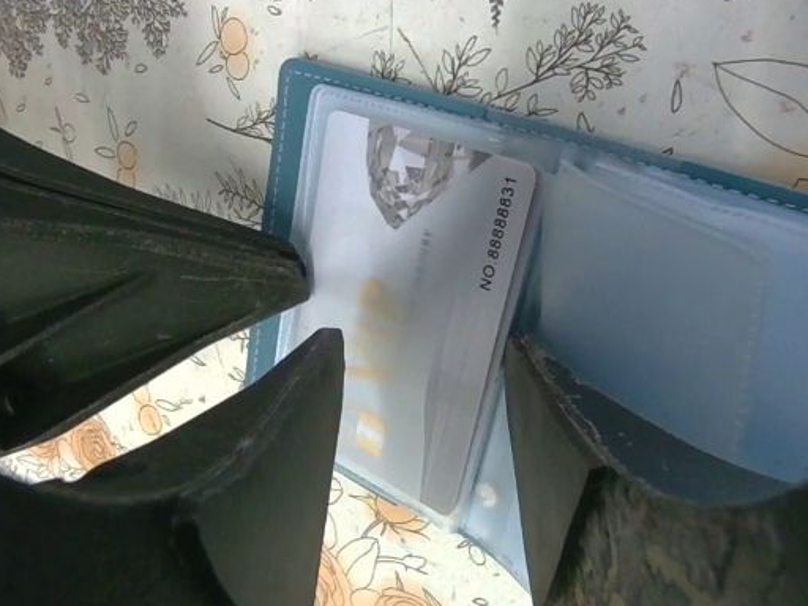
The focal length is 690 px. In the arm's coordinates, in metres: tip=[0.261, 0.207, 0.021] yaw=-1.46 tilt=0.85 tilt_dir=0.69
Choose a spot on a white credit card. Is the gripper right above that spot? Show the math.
White credit card: at (412, 226)
Going straight down, the gripper lands at: (440, 337)
Offset right in the image ≈ -0.007 m
Offset up in the image ≈ 0.026 m
Image right, in the arm's axes = (cos(yaw), sin(yaw)) = (cos(-1.46), sin(-1.46)) = (0.111, -0.994)
Image up, in the arm's axes = (-sin(yaw), cos(yaw)) = (0.994, 0.111)
Move = offset right × image right + offset up × image up = -0.007 × (0.111, -0.994) + 0.026 × (0.994, 0.111) = (0.025, 0.010) m
New position = tip + move = (0.261, 0.207) + (0.025, 0.010) = (0.286, 0.217) m
Length of the move = √(0.025² + 0.010²) = 0.027 m
Lined up (within 0.02 m)? 0.027 ≥ 0.02, so no
